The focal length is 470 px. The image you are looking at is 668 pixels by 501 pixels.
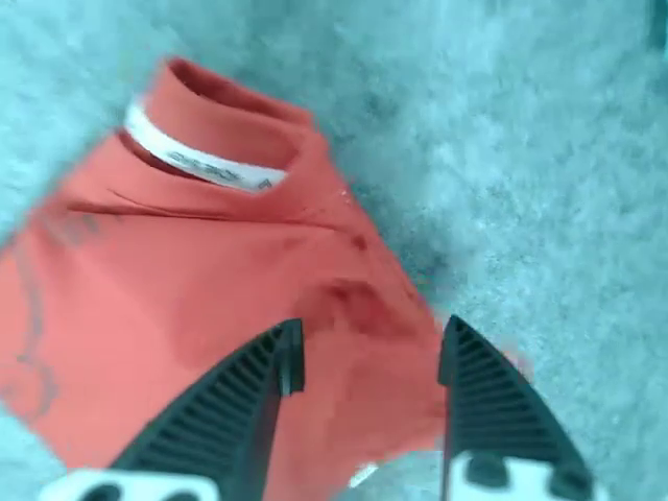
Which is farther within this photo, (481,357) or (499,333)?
(499,333)

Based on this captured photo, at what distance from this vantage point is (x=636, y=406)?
18.5cm

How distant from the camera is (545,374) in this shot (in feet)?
0.59

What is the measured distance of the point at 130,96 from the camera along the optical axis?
14.8 cm

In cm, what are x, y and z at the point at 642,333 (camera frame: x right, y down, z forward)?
(11.5, 3.2, 17.4)

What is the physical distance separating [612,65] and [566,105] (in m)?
0.02

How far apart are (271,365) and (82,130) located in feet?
0.33

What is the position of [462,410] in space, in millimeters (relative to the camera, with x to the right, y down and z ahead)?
(26, 31, 91)

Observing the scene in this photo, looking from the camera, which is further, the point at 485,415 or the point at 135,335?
the point at 135,335

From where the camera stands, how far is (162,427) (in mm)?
88

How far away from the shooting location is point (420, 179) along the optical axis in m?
0.15

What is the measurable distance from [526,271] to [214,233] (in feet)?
0.35

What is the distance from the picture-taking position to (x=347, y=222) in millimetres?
148

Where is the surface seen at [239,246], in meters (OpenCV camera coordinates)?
(-0.026, 0.000, 0.142)

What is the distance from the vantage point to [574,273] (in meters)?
0.17

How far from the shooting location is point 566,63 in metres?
0.14

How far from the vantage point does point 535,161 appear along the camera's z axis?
0.15 m

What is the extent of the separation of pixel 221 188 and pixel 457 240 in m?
0.08

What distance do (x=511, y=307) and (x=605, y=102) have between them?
0.238ft

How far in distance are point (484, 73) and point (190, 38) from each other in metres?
0.09
